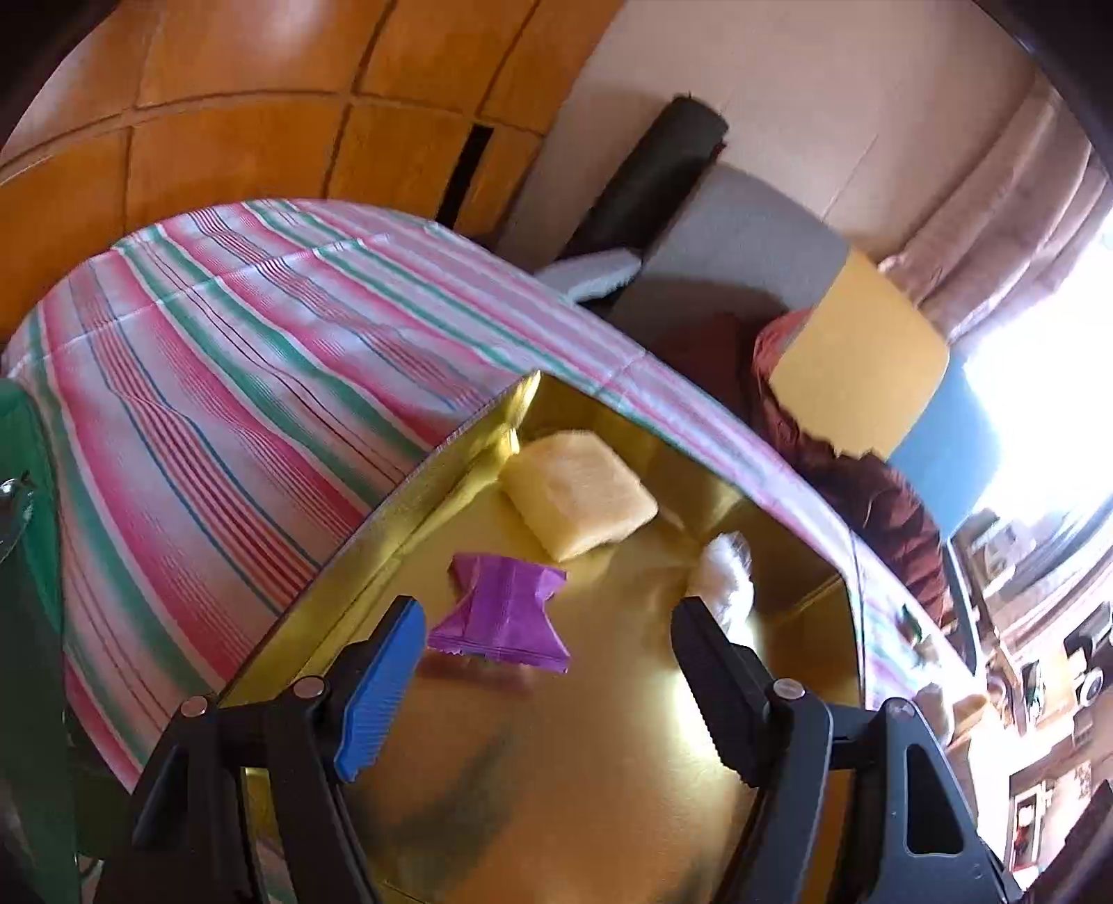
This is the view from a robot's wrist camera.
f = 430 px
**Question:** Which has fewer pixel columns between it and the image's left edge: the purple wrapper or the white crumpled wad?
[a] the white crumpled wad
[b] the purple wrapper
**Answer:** b

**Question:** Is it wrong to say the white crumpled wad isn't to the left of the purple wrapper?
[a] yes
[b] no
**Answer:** b

